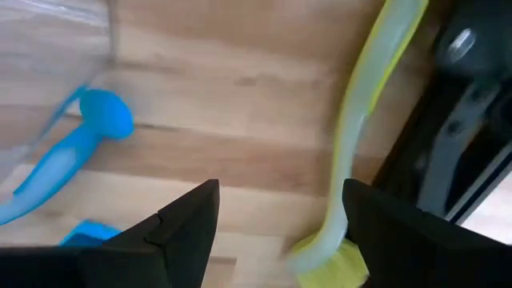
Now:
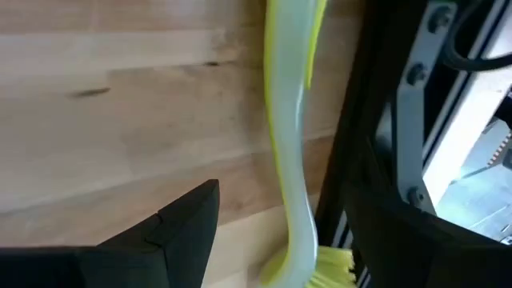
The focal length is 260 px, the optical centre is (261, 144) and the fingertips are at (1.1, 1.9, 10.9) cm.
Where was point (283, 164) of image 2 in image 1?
[340, 160]
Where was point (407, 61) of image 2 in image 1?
[448, 117]
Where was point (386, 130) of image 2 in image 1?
[420, 164]
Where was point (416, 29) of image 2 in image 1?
[460, 96]
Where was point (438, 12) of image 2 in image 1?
[479, 89]
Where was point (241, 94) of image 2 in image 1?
[326, 107]
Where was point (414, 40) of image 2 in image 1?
[456, 103]
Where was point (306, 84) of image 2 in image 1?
[370, 108]
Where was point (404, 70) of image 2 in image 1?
[444, 123]
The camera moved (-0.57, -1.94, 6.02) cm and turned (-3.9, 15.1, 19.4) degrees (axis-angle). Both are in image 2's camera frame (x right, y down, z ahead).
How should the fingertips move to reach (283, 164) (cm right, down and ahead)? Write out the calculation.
Match in image 1: (340, 160)
Lens distortion: small
With the camera's turn undone = (340, 160) rotated by (3.9, -15.1, -19.4) degrees = (268, 127)
Disparity in y = 127 − 164 = -37 px
Pixels from centre = 127 − 144 = -17 px
Depth = (focal length × move down − pixels from centre × move ahead) / disparity = (260 × (-1.94) − (-17) × 6.02) / (-37) = (-504.4 − (-102.34)) / (-37) = -402.06 / (-37) = 10.9 cm
Right of the camera = (x − centre x) × depth / focal length = (283 − 261) × 10.9 / 260 = 0.9 cm
Down from the camera = (y − centre y) × depth / focal length = (164 − 144) × 10.9 / 260 = 0.8 cm
Offset = (right, down, depth) − fingertips = (0.9, 0.8, 10.9) − (1.1, 1.9, 10.9) = (-0.2, -1.1, 0.0) cm
Between the fingers? yes
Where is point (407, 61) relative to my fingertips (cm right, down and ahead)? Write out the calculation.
Match in image 1: (448, 117)
Lens distortion: small
With the camera's turn undone = (448, 117) rotated by (3.9, -15.1, -19.4) degrees = (343, 61)
Disparity in x = 343 − 407 = -64 px
Pixels from centre = 343 − 261 = 82 px
Depth = (focal length × move right − pixels from centre × move ahead) / disparity = (260 × (-0.57) − 82 × 6.02) / (-64) = (-148.2 − 493.64) / (-64) = -641.84 / (-64) = 10.0 cm
Right of the camera = (x − centre x) × depth / focal length = (407 − 261) × 10.0 / 260 = 5.6 cm
Down from the camera = (y − centre y) × depth / focal length = (61 − 144) × 10.0 / 260 = -3.2 cm
Offset = (right, down, depth) − fingertips = (5.6, -3.2, 10.0) − (1.1, 1.9, 10.9) = (4.5, -5.1, -0.9) cm
Between the fingers? no
